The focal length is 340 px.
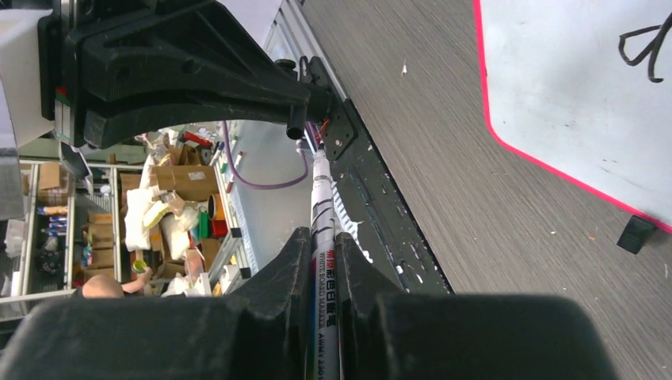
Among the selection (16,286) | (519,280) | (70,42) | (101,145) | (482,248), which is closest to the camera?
(70,42)

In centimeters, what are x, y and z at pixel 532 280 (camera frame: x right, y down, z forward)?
(19.0, 8.2, 32.3)

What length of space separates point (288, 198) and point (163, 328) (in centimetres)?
68.0

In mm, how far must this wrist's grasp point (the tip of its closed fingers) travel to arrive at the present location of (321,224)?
10

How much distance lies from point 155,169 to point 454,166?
129.71 inches

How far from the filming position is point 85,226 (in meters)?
3.603

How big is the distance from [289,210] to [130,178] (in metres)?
3.914

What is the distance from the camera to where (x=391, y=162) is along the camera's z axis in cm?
47.2

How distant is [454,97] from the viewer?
392mm

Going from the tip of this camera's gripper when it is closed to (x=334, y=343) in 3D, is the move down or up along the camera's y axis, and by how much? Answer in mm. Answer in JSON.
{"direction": "down", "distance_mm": 25}

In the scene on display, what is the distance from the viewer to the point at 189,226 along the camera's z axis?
304.6cm

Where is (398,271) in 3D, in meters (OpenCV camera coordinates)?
(0.089, 0.104, 0.458)

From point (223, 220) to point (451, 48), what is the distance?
9.225 feet

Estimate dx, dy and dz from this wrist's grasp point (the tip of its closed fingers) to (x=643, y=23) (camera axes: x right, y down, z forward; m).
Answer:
(0.151, -0.099, 0.012)

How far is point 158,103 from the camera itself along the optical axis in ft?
0.545

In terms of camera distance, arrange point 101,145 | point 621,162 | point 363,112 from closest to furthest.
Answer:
point 101,145 < point 621,162 < point 363,112

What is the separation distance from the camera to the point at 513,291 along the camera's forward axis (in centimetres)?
33.7

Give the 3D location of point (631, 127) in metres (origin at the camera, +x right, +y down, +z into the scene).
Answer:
(0.177, -0.040, 0.201)

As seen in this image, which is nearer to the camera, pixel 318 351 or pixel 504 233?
pixel 318 351

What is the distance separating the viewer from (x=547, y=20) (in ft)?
0.656

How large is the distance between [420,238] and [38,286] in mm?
4156

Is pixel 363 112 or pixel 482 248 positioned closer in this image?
pixel 482 248

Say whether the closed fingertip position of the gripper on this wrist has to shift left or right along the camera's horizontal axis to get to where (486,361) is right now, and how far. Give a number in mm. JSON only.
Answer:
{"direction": "right", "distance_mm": 17}

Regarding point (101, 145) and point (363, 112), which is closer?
point (101, 145)

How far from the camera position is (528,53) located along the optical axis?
0.746 feet

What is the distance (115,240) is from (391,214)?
13.195 feet

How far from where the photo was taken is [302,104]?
0.216m
